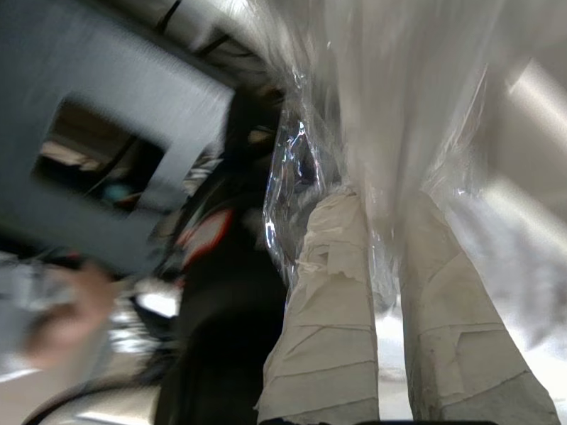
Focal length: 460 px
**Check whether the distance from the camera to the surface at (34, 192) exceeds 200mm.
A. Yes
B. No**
A

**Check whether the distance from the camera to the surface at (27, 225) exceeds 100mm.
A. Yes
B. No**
A

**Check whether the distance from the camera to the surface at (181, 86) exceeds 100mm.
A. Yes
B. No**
A

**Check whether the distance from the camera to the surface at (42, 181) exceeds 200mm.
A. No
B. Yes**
B

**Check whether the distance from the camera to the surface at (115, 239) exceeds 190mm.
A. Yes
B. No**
A

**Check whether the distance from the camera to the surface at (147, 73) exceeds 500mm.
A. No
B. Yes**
A

